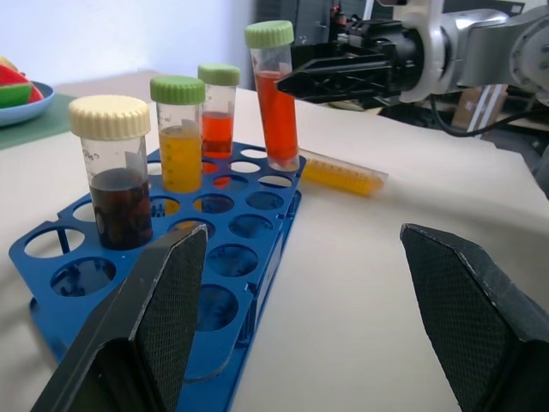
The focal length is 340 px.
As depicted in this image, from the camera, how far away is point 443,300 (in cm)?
7.8

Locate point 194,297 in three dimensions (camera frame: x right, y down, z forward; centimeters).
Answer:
(-2.2, 2.4, 9.1)

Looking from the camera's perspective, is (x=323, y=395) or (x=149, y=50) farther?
(x=149, y=50)

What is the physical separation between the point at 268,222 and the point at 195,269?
5.38 inches

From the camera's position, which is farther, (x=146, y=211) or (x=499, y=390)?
(x=146, y=211)

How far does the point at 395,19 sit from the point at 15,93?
0.439 m

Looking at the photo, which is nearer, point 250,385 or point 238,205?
point 250,385

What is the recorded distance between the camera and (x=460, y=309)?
0.235 feet

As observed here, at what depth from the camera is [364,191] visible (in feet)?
1.205

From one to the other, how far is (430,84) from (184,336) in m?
0.267

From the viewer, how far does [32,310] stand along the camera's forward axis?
0.193 meters

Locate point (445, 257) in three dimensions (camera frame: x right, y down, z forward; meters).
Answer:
(0.039, 0.012, 0.078)

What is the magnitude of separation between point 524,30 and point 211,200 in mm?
271

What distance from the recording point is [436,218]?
339 mm

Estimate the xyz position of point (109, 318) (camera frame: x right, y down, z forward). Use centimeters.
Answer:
(-3.0, 2.0, 6.1)

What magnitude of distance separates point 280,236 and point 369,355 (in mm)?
87

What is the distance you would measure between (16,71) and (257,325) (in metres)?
0.492

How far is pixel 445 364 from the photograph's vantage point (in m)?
0.076

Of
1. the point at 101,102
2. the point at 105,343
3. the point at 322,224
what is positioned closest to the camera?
the point at 105,343

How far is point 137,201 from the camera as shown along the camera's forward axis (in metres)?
0.181

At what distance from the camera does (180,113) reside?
0.223m

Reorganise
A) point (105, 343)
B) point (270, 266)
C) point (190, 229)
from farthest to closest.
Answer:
point (270, 266), point (190, 229), point (105, 343)

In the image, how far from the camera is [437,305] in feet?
0.264
